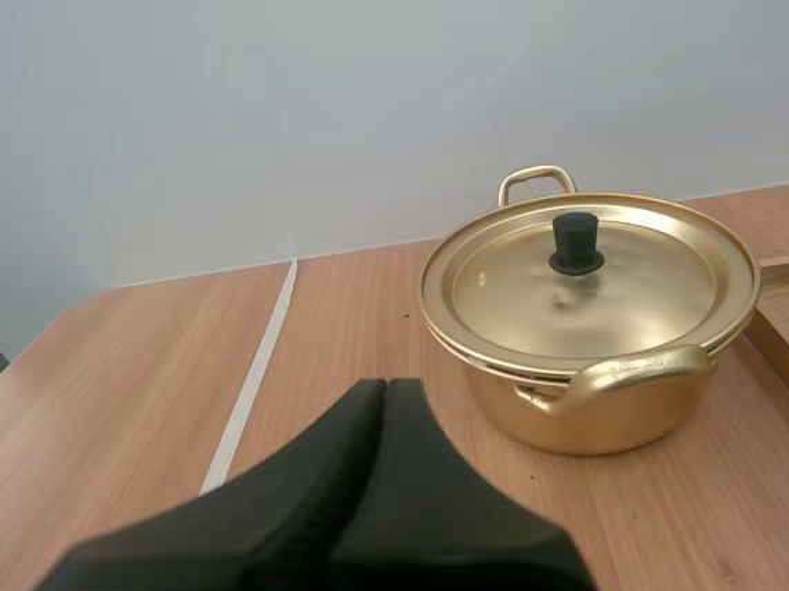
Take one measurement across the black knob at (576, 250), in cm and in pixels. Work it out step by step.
Physical size ≈ 3.3 cm
Opposite edges: (576, 211), (576, 275)
Apparent size = 275 - 211 = 64 px
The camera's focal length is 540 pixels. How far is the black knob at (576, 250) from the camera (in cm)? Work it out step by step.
Distance = focal length · physical size / apparent size = 540 · 3.3 / 64 = 27.8 cm
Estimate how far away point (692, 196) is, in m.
0.492
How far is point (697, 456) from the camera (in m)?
0.265
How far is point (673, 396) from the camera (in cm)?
24.3
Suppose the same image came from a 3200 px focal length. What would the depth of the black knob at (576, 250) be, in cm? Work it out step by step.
Distance = focal length · physical size / apparent size = 3200 · 3.3 / 64 = 165.0 cm
